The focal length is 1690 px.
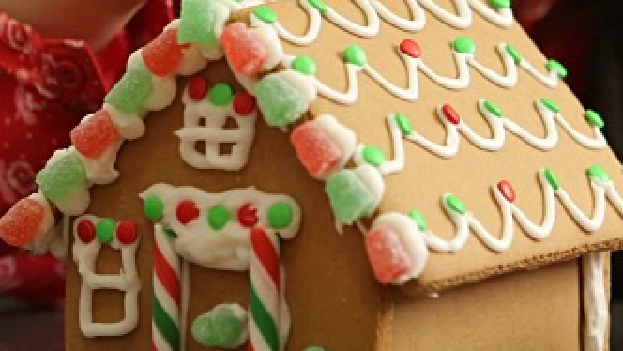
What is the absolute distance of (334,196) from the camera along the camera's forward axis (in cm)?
69

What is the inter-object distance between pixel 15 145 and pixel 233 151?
449 millimetres

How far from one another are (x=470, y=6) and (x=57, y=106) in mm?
375

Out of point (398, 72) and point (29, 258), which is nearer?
point (398, 72)

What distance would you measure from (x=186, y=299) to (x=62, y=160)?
9 cm

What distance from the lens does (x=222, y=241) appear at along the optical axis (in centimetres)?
74

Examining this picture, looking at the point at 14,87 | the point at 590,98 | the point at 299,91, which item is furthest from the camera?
the point at 590,98

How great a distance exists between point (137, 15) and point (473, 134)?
510 mm

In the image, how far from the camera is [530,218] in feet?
2.49

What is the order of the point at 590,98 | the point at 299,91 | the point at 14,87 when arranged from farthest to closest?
the point at 590,98
the point at 14,87
the point at 299,91

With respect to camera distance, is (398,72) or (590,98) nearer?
(398,72)

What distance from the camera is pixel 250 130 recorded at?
2.41ft

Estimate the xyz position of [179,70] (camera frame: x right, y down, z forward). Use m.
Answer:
(-0.06, -0.05, 0.75)

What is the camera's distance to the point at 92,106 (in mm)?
1128

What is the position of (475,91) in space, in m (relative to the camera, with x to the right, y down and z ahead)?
(0.08, -0.04, 0.80)

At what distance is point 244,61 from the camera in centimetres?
72

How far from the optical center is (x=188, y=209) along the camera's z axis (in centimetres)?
75

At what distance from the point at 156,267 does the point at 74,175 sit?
0.19 feet

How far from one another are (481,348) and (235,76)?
17cm

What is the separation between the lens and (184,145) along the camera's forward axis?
29.5 inches

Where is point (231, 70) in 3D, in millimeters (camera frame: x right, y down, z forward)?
(-35, -46, 737)

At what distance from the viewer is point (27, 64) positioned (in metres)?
1.15

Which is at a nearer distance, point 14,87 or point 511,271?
point 511,271
